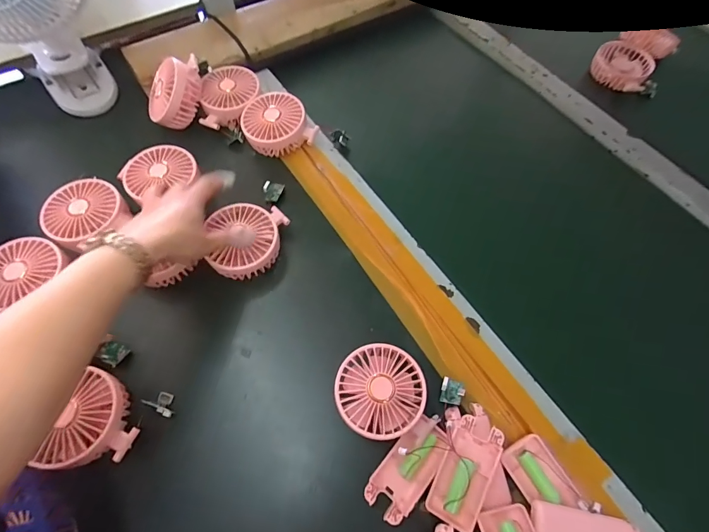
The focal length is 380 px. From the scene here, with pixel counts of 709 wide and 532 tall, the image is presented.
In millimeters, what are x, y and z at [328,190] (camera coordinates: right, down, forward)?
(-35, -103, 519)

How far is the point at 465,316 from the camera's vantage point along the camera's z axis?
0.440 metres

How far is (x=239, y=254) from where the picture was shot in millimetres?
431

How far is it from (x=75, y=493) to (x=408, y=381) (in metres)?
0.340

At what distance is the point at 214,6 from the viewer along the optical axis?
59.6cm

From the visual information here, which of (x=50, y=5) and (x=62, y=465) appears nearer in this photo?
(x=62, y=465)

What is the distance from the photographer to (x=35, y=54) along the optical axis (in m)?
0.523

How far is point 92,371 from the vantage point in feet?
1.195

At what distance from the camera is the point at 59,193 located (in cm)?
46.0

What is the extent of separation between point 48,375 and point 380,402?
0.861 ft

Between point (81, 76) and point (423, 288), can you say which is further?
point (81, 76)

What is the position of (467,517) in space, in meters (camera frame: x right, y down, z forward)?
(0.102, 0.228, 0.345)

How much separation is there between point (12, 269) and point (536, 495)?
1.924 ft

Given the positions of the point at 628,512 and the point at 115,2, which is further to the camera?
the point at 115,2

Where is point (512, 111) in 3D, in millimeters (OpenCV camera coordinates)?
(300, -292, 721)

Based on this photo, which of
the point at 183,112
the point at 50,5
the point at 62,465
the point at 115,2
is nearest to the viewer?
the point at 62,465

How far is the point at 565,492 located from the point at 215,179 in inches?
18.96

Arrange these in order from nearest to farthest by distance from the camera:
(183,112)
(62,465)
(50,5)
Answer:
(62,465), (50,5), (183,112)

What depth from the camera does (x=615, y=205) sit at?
1.887 feet

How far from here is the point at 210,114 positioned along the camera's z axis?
53.9 centimetres

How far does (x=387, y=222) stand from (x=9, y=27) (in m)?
0.469

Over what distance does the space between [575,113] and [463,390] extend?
0.479 meters

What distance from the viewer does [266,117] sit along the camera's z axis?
0.515 m
